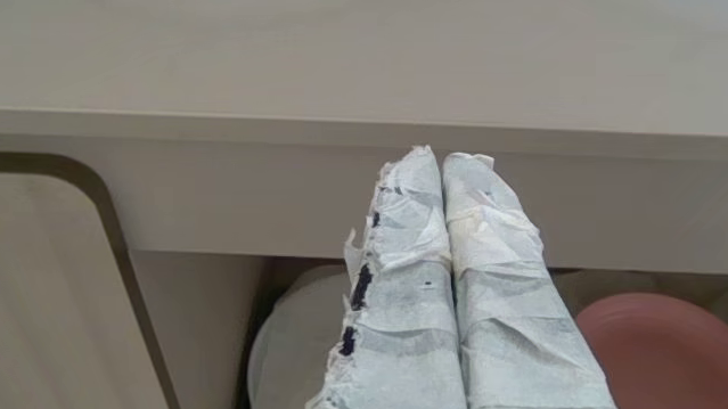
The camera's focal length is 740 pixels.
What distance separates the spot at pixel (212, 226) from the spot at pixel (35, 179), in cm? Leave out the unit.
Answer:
8.9
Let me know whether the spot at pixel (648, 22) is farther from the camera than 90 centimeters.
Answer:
No.
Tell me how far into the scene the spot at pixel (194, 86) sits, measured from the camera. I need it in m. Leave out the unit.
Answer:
0.348
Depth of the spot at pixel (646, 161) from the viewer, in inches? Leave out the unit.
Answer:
13.1
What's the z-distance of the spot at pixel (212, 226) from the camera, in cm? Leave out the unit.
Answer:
39.5
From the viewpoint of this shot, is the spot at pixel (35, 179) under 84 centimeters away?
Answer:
Yes.
